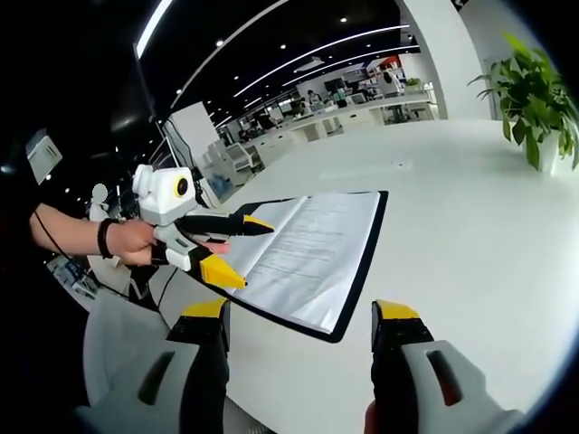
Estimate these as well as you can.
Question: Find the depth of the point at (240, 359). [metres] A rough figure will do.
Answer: Roughly 0.20 metres.

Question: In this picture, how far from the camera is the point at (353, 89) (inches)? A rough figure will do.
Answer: I'd estimate 159 inches.

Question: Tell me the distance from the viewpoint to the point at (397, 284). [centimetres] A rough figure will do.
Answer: 21 centimetres, roughly.

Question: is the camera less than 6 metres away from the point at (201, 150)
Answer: Yes

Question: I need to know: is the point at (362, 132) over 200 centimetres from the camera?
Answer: No

